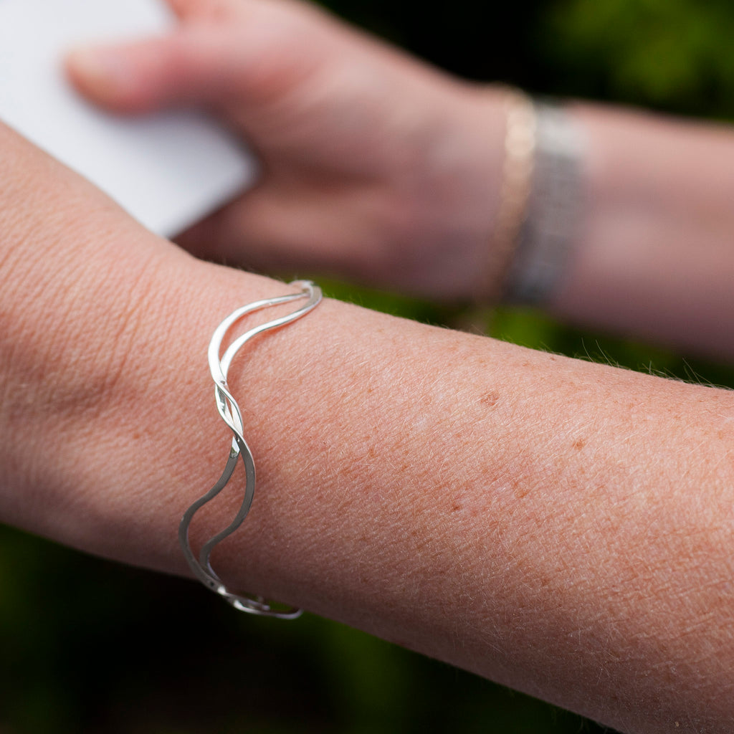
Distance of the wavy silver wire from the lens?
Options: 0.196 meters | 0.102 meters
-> 0.196 meters
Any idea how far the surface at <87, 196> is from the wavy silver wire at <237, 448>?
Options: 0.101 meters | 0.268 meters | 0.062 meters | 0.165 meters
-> 0.062 meters
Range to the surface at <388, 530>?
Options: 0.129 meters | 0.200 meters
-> 0.200 meters
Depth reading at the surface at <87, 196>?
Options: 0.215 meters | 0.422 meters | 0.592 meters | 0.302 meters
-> 0.215 meters
